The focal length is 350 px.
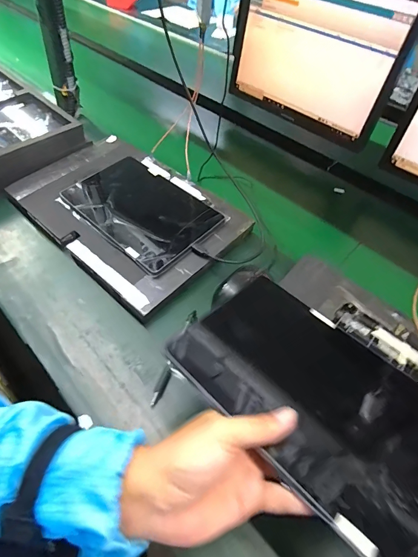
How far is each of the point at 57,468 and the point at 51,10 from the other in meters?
0.773

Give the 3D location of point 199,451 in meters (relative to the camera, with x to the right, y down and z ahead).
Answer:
(-0.009, 0.125, 0.277)

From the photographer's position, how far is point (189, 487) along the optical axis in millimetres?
274

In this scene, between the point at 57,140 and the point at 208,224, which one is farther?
the point at 57,140

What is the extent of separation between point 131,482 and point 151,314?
246 millimetres

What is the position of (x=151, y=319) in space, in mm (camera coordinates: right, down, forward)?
(-85, 54, 504)

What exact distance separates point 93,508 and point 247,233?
1.495 ft

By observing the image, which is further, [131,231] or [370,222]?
[370,222]

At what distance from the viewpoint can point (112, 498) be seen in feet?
0.875

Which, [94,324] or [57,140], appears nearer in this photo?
[94,324]

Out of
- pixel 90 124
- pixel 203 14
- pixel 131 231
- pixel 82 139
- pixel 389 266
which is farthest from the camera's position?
pixel 90 124

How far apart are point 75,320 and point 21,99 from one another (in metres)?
0.568

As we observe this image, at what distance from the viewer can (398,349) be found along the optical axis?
487 millimetres

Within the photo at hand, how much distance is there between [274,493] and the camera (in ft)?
0.990

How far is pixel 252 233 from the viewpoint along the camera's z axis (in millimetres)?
624

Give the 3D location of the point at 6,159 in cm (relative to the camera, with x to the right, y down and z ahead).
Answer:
(-37.5, -22.3, 60.0)

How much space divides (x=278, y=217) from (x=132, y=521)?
52.1cm

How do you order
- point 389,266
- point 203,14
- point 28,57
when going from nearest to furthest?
point 203,14 < point 389,266 < point 28,57

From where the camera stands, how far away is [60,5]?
0.608 metres

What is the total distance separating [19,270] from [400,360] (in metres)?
0.560

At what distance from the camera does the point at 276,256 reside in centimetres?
58.9

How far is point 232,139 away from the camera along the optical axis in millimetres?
894

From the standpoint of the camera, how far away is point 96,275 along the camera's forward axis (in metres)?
0.521
